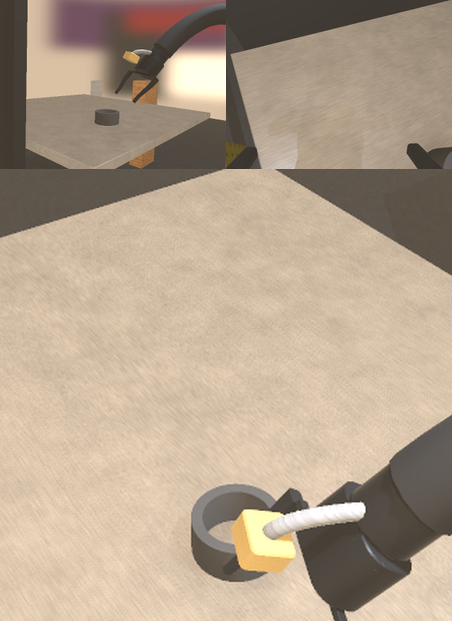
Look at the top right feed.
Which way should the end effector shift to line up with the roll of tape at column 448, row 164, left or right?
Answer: Going by the photo, right.
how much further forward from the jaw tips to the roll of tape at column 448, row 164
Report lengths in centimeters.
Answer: 7.0cm.
